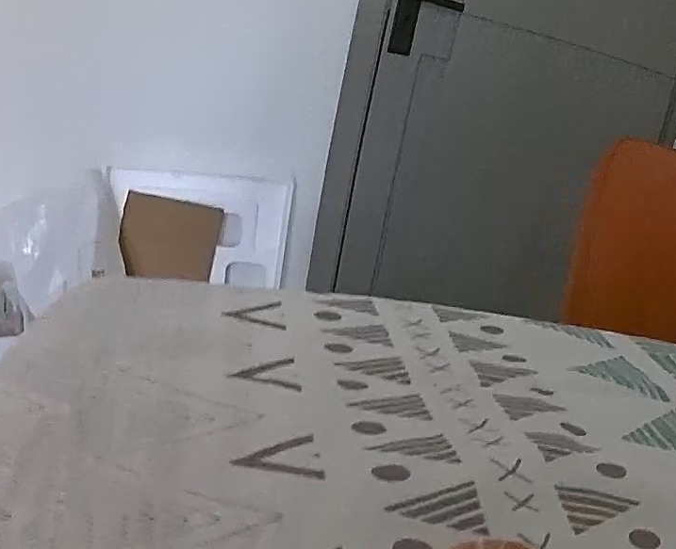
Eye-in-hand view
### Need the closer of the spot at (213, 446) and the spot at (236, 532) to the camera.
spot at (236, 532)

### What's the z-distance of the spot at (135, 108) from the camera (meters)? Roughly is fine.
1.6

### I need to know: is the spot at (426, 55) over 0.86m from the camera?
Yes.

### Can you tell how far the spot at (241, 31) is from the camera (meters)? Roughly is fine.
1.6

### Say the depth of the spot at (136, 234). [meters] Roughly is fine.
1.7

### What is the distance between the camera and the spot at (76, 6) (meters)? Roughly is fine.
1.5

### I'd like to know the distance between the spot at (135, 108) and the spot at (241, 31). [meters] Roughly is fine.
0.3

